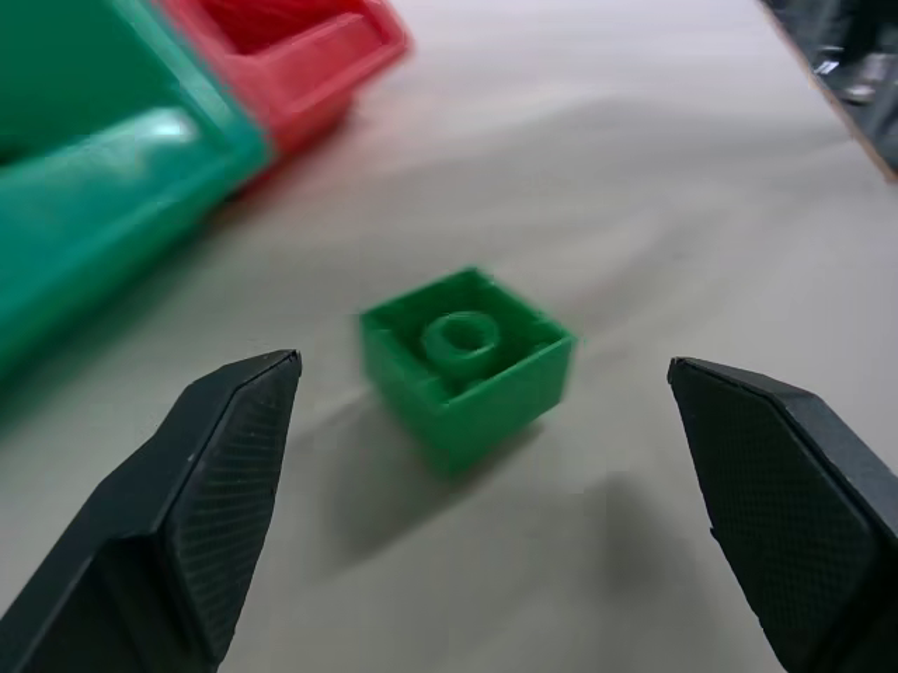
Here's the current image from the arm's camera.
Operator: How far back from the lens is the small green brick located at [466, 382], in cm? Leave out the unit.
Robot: 11.3
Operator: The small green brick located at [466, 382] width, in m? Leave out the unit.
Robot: 0.037
